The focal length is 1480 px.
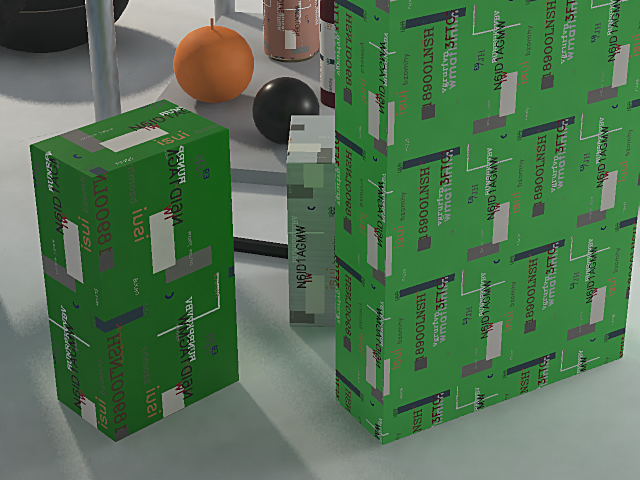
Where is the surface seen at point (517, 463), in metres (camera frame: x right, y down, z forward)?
(0.118, 0.133, 0.882)

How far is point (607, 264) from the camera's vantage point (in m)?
0.935

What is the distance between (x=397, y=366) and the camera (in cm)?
87.6

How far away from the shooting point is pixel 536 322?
3.028 feet

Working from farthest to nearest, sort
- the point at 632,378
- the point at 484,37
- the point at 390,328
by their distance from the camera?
the point at 632,378 → the point at 390,328 → the point at 484,37

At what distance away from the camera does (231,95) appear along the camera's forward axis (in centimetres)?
131.2

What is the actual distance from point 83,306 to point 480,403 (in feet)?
0.833

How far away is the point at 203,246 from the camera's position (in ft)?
2.937

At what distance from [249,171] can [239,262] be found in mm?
133

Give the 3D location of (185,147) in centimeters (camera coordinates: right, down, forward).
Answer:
(-7.8, -5.4, 85.7)

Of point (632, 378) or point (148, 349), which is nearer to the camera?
point (148, 349)

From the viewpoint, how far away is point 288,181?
966mm

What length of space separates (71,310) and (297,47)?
1.902ft

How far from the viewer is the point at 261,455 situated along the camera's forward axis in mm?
890

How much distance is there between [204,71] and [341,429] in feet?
1.557

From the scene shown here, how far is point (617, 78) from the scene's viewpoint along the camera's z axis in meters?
0.871

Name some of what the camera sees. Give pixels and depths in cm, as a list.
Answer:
- box (138,264): 86.4 cm

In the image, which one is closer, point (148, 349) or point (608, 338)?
point (148, 349)
